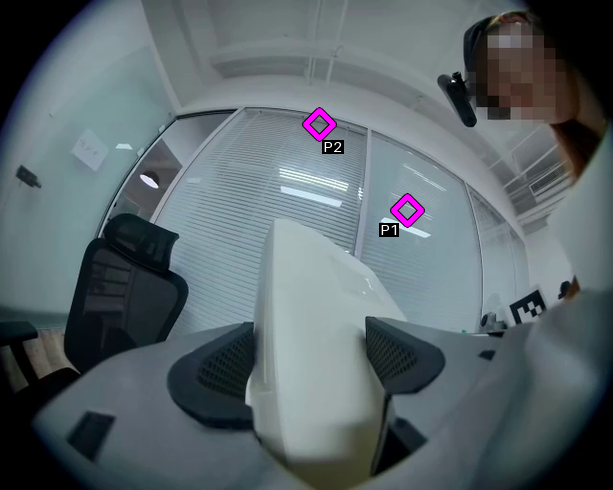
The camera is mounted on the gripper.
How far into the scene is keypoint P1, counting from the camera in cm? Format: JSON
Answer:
{"result_cm": 70.1}
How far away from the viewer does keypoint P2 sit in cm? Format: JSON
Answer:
{"result_cm": 87.8}
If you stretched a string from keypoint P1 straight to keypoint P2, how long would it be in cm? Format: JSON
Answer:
{"result_cm": 86.0}
